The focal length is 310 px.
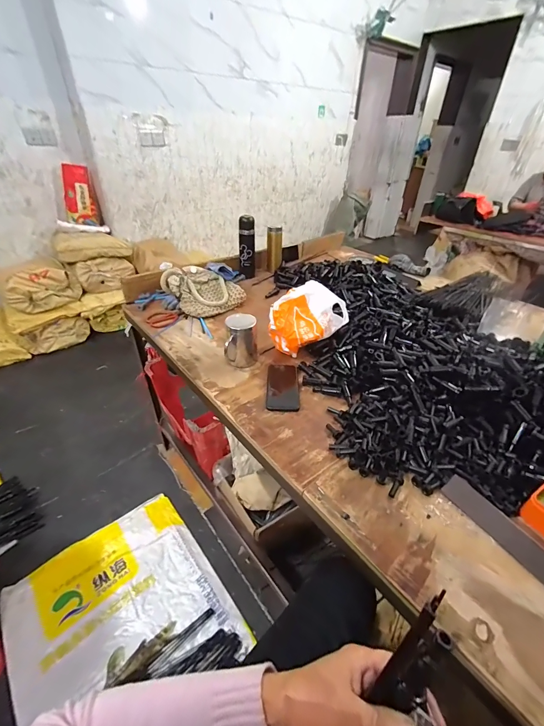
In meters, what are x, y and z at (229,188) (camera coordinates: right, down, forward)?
(-0.333, -1.371, 2.463)

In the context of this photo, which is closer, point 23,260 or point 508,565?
point 508,565

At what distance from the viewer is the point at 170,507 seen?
1.218m

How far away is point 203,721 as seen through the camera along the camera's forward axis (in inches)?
11.57

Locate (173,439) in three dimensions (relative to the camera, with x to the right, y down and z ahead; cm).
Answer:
(-43.5, 33.5, 137.8)

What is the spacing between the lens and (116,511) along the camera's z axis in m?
1.241

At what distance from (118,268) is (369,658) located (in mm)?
2240

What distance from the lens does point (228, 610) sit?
0.994 m

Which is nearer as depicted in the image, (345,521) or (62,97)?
(345,521)

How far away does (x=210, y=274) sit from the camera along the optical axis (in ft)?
3.601

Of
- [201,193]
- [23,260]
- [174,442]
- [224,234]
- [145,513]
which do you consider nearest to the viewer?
[145,513]

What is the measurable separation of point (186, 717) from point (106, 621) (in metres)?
0.898

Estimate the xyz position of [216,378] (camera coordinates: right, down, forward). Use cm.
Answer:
(-13.7, 3.8, 77.9)

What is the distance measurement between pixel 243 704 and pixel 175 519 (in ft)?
3.285

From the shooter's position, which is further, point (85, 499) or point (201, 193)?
point (201, 193)

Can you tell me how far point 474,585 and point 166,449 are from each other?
4.172 ft

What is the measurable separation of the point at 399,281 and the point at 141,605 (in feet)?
4.649

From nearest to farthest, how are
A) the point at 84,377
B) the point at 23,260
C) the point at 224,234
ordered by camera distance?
the point at 84,377 < the point at 23,260 < the point at 224,234

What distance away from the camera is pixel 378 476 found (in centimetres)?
56.0

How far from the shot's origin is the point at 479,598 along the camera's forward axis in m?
0.421

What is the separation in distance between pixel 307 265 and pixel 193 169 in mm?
1598

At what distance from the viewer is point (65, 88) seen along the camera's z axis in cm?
184.9

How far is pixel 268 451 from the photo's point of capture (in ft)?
1.992
